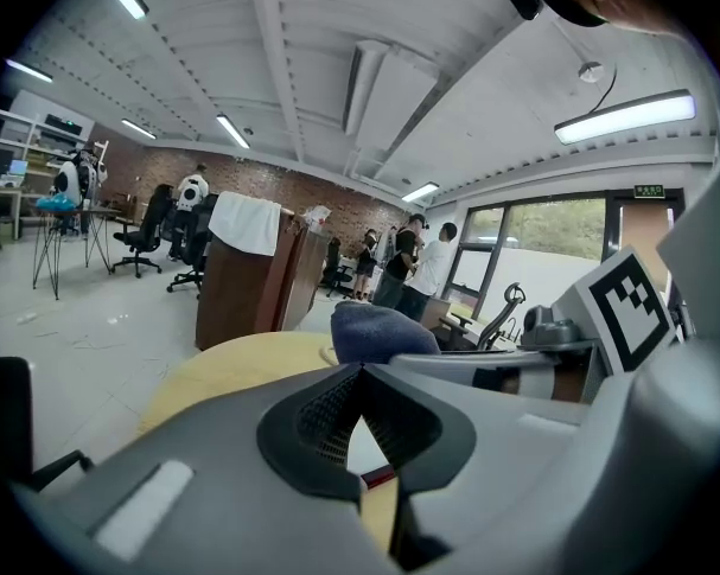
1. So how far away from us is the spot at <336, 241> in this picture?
That's 12 ft.
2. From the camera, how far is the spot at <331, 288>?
About 12 ft.
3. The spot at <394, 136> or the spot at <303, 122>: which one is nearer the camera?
The spot at <394, 136>, I think.
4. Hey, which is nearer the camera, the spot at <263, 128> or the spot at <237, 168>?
The nearer one is the spot at <263, 128>.
